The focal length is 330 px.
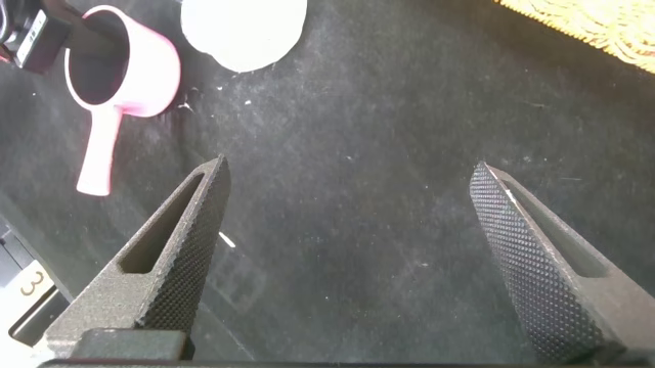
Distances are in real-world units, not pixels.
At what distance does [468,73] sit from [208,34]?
0.758 feet

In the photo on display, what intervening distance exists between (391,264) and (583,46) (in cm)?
18.6

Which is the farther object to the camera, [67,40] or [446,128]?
[67,40]

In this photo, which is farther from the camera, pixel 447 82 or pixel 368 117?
pixel 368 117

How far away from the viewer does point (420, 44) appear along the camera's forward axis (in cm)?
23.8

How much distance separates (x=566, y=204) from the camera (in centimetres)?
20.5

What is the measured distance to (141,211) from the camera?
338 millimetres

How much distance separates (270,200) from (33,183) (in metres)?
0.33

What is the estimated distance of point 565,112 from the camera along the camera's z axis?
0.20 m

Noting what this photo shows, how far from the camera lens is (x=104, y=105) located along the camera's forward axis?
281mm

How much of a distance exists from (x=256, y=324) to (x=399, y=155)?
18.8 cm

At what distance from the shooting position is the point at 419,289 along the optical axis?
239 millimetres

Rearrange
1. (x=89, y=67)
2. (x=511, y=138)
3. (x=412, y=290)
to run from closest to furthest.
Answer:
(x=511, y=138), (x=412, y=290), (x=89, y=67)

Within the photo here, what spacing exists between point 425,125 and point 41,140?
0.44 metres

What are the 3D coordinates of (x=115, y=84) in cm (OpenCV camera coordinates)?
(-19.3, -9.5, 30.4)

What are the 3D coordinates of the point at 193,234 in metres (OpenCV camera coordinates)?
(-0.040, 0.014, 0.100)

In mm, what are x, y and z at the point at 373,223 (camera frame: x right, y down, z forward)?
(36, 27, 251)

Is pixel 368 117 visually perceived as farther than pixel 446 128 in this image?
Yes

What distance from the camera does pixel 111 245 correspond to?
35.3cm

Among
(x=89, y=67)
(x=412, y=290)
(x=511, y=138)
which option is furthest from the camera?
(x=89, y=67)

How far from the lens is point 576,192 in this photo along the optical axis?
203 mm

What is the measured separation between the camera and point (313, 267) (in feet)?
0.88

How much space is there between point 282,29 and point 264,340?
26.6 centimetres
